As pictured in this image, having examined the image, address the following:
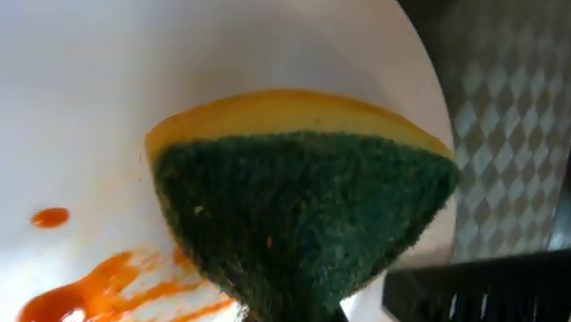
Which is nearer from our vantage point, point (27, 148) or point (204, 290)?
point (27, 148)

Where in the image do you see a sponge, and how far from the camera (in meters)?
(299, 208), 0.073 meters

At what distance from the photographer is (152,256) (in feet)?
0.354

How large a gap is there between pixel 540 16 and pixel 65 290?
21.1cm

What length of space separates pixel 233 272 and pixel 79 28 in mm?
62

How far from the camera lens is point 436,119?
12.9 cm

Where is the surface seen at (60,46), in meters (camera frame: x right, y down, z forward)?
(-0.048, -0.025, 0.087)

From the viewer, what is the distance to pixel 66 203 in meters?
0.095

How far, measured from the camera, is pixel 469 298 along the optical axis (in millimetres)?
118

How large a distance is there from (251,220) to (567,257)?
0.085 m

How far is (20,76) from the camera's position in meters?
0.085

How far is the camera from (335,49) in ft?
0.374

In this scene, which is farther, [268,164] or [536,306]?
[536,306]

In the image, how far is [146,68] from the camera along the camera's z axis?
97mm

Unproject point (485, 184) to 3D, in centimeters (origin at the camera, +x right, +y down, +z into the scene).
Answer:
(9.3, 1.1, 18.2)

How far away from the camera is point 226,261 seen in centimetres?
7.6

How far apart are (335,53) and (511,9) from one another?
100 mm

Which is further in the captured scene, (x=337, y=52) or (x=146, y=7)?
(x=337, y=52)

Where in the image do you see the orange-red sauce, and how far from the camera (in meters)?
(90, 304), 0.103 meters
